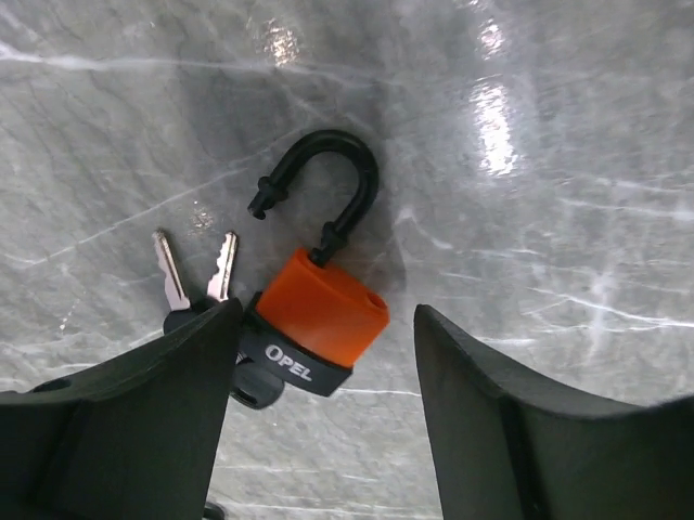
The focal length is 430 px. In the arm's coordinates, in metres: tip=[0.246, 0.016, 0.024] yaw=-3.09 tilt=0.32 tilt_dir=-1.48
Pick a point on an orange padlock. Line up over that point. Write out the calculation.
Orange padlock: at (315, 298)
Going straight down, the gripper lands at: (328, 313)
Error right in the image ≈ -0.005 m
Error up in the image ≈ 0.008 m
Image right, in the arm's axes = (cos(yaw), sin(yaw)) = (cos(-3.09), sin(-3.09)) = (-0.999, -0.052)
Image up, in the arm's axes = (-sin(yaw), cos(yaw)) = (0.052, -0.999)
Move = error right × image right + error up × image up = -0.005 × (-0.999, -0.052) + 0.008 × (0.052, -0.999) = (0.005, -0.008) m
Target = tip + move = (0.246, 0.016) + (0.005, -0.008) = (0.251, 0.008) m
Length of the move = √(0.005² + (-0.008)²) = 0.009 m
Lined up to begin with (within 0.02 m)? 0.009 < 0.02, so yes
